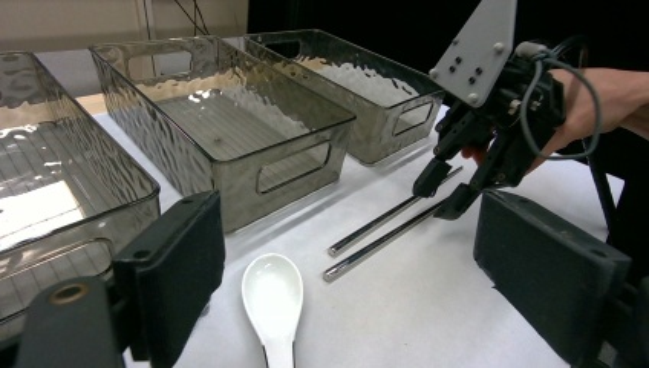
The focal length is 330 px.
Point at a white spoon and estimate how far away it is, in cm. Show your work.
Pixel: (271, 285)
Edge pixels: (247, 310), (300, 310)
Apparent size = 300 - 247 = 53 px
Physical size ≈ 3.6 cm
Depth = focal length * physical size / apparent size = 330 * 3.6 / 53 = 22.4 cm
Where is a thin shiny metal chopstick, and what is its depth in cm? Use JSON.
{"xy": [348, 241], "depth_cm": 29.2}
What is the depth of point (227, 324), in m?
0.218
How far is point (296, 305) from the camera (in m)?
0.229
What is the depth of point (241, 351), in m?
0.206
